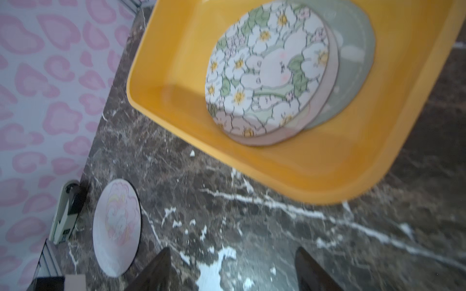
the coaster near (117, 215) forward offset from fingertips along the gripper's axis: 18 centimeters
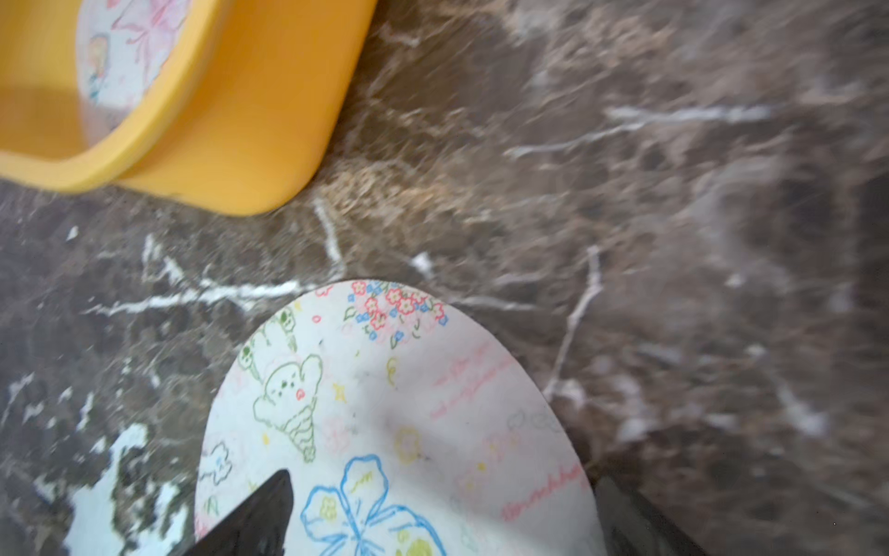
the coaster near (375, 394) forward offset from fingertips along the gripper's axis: 3 centimeters
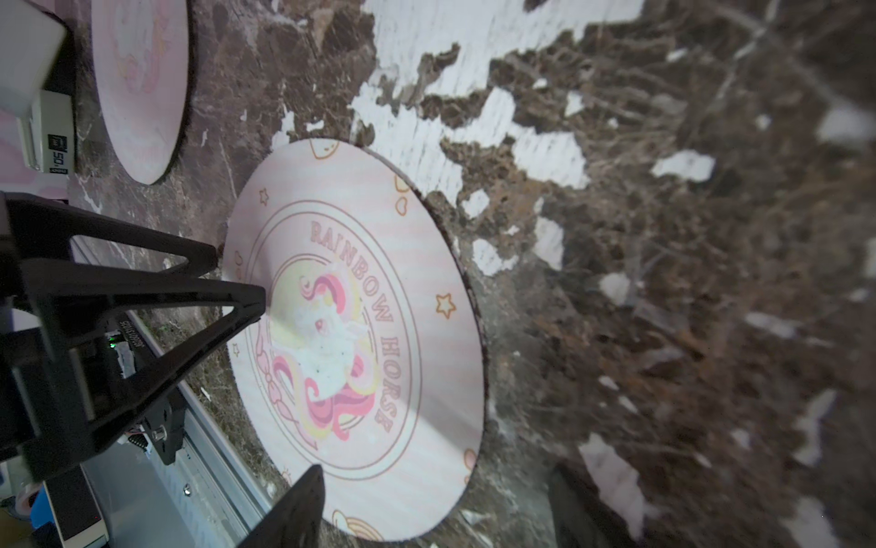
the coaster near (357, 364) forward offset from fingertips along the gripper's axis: 5 centimeters
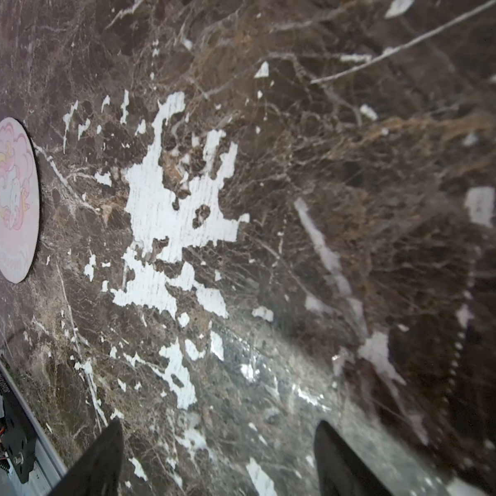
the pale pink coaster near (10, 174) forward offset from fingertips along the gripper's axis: 26 centimeters
